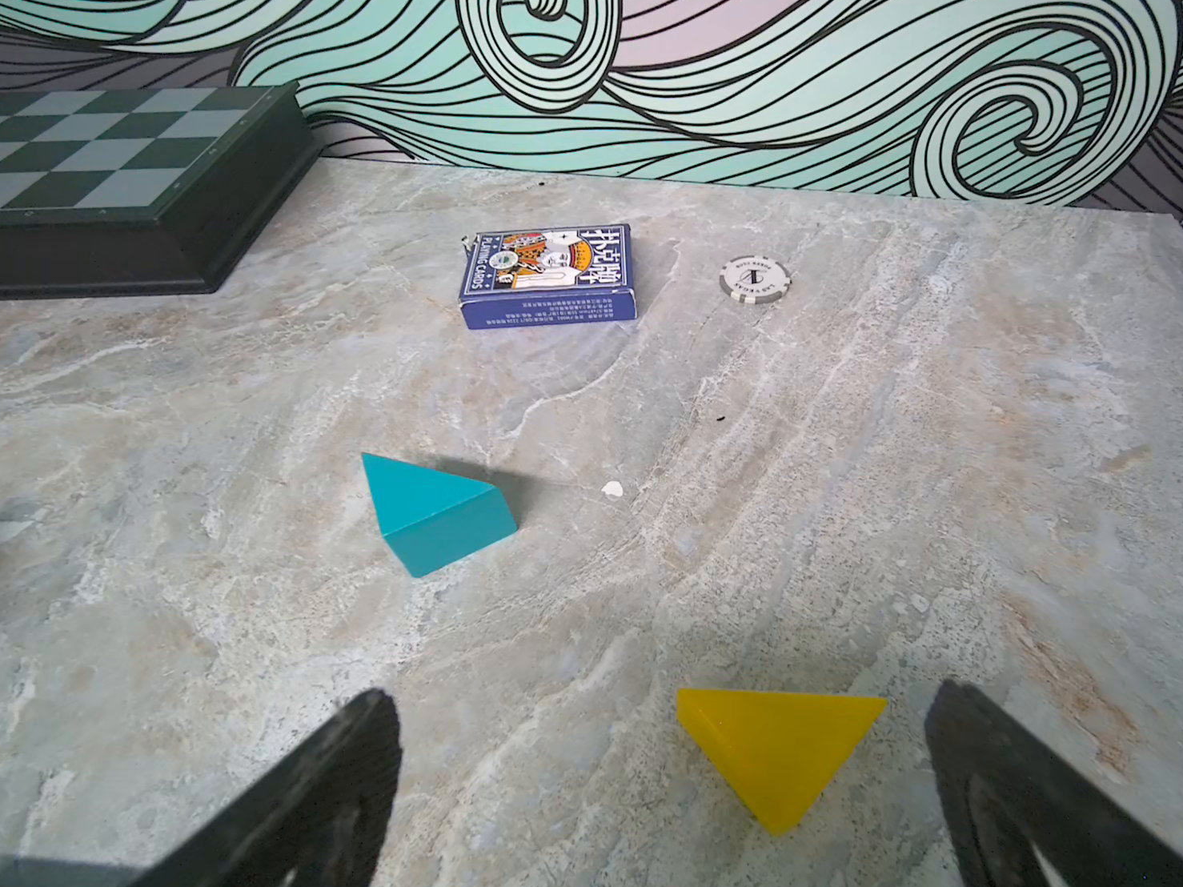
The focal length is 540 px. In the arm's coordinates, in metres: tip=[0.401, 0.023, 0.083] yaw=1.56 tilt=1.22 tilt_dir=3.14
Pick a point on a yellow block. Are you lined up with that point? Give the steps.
Yellow block: at (776, 741)
Going straight down, the gripper lands at: (659, 849)
Gap right in the picture ≈ 0.033 m
Gap up in the picture ≈ 0.020 m
Picture right, in the arm's axes = (cos(yaw), sin(yaw)) = (cos(1.56), sin(1.56)) = (0.011, 1.000)
Picture up, in the arm's axes = (-sin(yaw), cos(yaw)) = (-1.000, 0.011)
Move = gap right × picture right + gap up × picture up = 0.033 × (0.011, 1.000) + 0.020 × (-1.000, 0.011) = (-0.020, 0.033) m
Target = tip + move = (0.401, 0.023) + (-0.020, 0.033) = (0.381, 0.056) m
Distance to move = √((-0.020)² + 0.033²) = 0.039 m
Lined up (within 0.02 m)? 0.039 ≥ 0.02, so no
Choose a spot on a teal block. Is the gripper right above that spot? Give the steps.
Teal block: at (445, 514)
Going straight down, the gripper lands at: (659, 849)
Gap right in the picture ≈ -0.075 m
Gap up in the picture ≈ 0.086 m
Picture right, in the arm's axes = (cos(yaw), sin(yaw)) = (cos(1.56), sin(1.56)) = (0.011, 1.000)
Picture up, in the arm's axes = (-sin(yaw), cos(yaw)) = (-1.000, 0.011)
Move = gap right × picture right + gap up × picture up = -0.075 × (0.011, 1.000) + 0.086 × (-1.000, 0.011) = (-0.087, -0.074) m
Target = tip + move = (0.401, 0.023) + (-0.087, -0.074) = (0.314, -0.051) m
Distance to move = √((-0.087)² + (-0.074)²) = 0.114 m
Lined up (within 0.02 m)? 0.114 ≥ 0.02, so no
